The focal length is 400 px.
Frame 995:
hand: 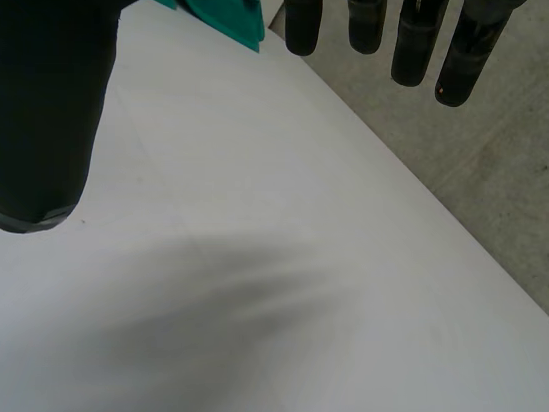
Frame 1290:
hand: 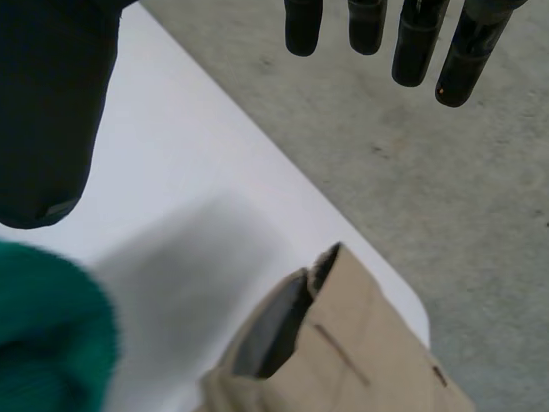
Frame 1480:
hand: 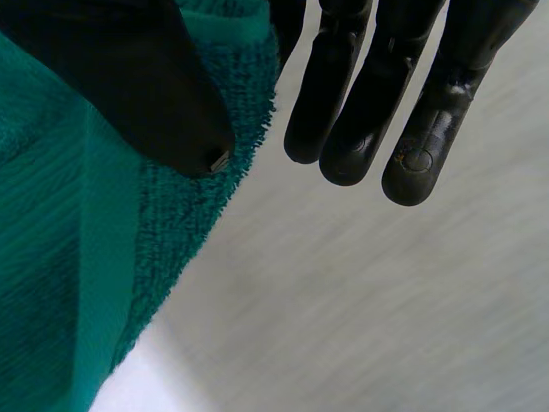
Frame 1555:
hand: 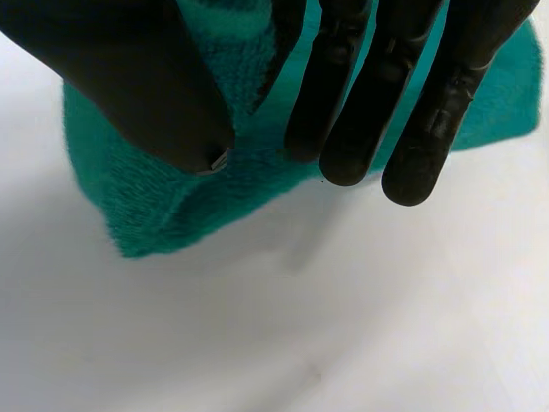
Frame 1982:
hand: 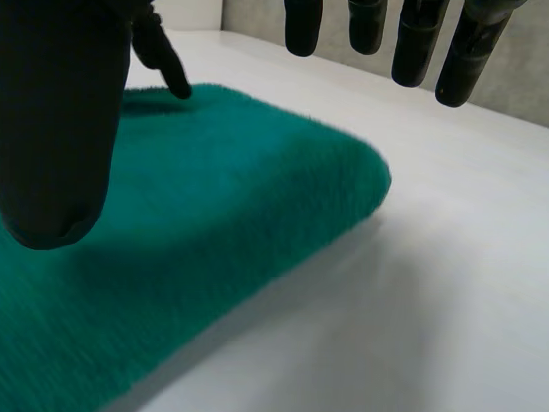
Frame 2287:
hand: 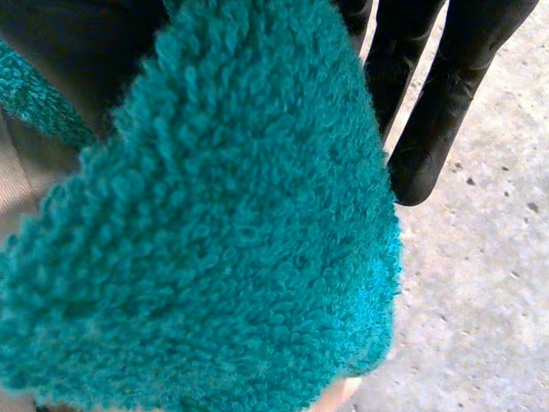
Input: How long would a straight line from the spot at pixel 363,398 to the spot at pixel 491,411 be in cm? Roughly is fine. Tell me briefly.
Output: About 15 centimeters.
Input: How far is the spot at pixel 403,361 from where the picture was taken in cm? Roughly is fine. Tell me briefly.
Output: Close to 50 centimeters.
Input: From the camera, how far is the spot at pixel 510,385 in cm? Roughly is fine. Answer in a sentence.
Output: It's 47 centimeters away.
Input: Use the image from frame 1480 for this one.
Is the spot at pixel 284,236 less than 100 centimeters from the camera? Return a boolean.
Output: True
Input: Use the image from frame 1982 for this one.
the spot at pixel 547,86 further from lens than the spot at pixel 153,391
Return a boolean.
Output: True
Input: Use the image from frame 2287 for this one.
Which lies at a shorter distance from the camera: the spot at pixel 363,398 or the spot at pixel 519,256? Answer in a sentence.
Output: The spot at pixel 519,256 sits closer.
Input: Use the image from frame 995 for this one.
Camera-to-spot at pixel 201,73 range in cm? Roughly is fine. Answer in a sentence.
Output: I'd estimate 49 centimeters.
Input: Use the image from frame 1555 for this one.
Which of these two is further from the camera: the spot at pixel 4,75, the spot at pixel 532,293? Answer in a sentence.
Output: The spot at pixel 532,293, it's more distant.
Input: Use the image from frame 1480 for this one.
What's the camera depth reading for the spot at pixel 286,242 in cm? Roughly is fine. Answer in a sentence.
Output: It's roughly 56 centimeters from the lens.
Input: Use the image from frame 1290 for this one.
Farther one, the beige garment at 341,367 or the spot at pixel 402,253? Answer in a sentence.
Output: The spot at pixel 402,253 is the more distant one.
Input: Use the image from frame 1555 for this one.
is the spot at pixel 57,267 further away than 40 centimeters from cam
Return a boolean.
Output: False
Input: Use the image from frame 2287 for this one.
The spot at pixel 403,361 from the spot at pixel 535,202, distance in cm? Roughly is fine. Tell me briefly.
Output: About 25 centimeters, straight-line.
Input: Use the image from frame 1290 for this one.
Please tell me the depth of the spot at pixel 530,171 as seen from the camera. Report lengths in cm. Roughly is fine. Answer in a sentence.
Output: I'd say 50 centimeters.
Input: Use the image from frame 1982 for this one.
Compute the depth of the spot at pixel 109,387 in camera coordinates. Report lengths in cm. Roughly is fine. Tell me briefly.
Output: 13 centimeters from the camera.
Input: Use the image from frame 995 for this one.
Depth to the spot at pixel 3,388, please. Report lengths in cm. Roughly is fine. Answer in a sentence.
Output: The spot at pixel 3,388 sits about 15 centimeters away.
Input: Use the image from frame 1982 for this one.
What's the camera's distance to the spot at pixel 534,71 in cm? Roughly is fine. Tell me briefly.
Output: 53 centimeters, roughly.
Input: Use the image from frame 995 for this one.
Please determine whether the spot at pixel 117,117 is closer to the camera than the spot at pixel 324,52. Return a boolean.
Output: True
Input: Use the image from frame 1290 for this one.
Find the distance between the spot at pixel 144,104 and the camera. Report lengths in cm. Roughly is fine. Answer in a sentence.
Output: It's about 42 centimeters away.
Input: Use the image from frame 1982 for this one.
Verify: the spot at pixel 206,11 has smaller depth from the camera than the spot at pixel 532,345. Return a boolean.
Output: False
